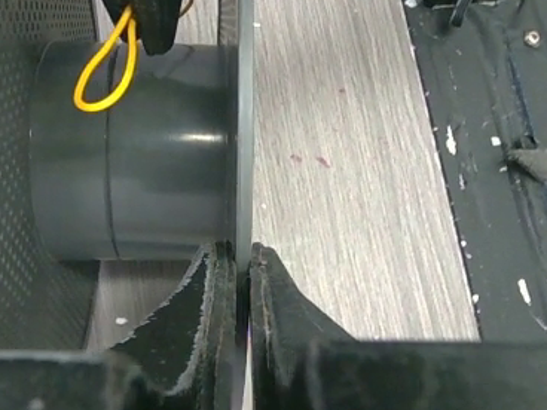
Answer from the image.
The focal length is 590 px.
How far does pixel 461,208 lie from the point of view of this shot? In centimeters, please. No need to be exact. Approximately 34 cm.
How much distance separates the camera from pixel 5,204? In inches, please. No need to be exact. Roughly 6 in from the viewpoint.
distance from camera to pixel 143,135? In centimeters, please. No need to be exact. Somewhere near 18 cm.
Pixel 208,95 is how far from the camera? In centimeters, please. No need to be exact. Maybe 19 cm.
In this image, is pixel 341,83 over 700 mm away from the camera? no
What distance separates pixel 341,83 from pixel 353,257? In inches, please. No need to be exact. That's roughly 4 in.
